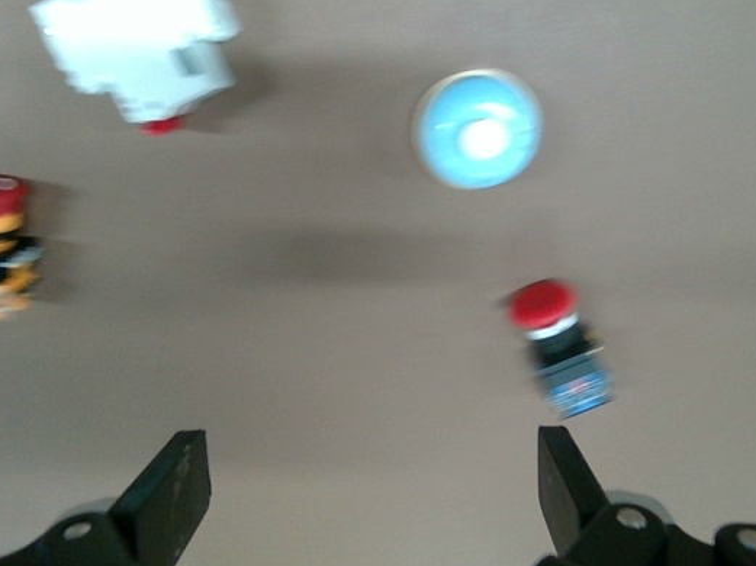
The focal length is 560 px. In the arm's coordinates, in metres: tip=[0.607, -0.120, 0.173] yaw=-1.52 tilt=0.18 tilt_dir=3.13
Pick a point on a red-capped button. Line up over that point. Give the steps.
Red-capped button: at (546, 302)
Where the gripper would land: (391, 246)
Error right in the picture ≈ 0.088 m
Error up in the picture ≈ -0.027 m
Picture right, in the arm's axes = (cos(yaw), sin(yaw)) = (cos(-1.52), sin(-1.52)) = (0.051, -0.999)
Picture up, in the arm's axes = (-sin(yaw), cos(yaw)) = (0.999, 0.051)
Move = error right · picture right + error up · picture up = 0.088 · (0.051, -0.999) + (-0.027) · (0.999, 0.051) = (-0.022, -0.089) m
Target = tip + move = (0.607, -0.120) + (-0.022, -0.089) = (0.585, -0.209) m
Distance to move = √((-0.022)² + (-0.089)²) = 0.092 m
Already lined up (within 0.02 m)? 0.092 ≥ 0.02, so no
